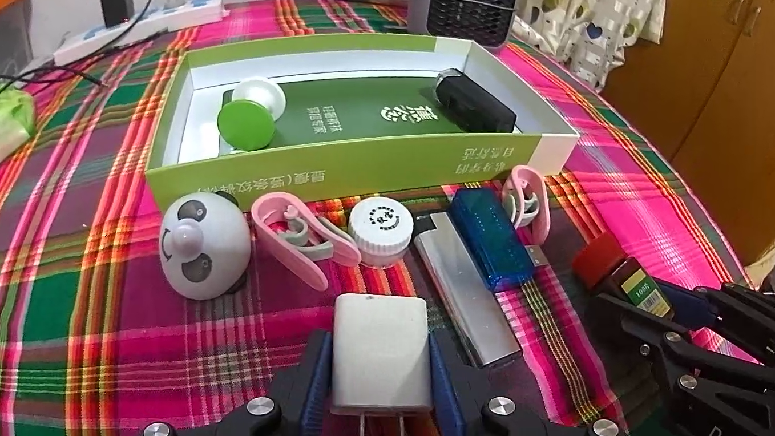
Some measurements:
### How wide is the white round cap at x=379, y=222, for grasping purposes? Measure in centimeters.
2.7

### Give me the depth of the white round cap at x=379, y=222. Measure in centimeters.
14.3

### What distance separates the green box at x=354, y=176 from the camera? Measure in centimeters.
16.2

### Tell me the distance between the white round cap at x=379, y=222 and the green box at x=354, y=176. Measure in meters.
0.032

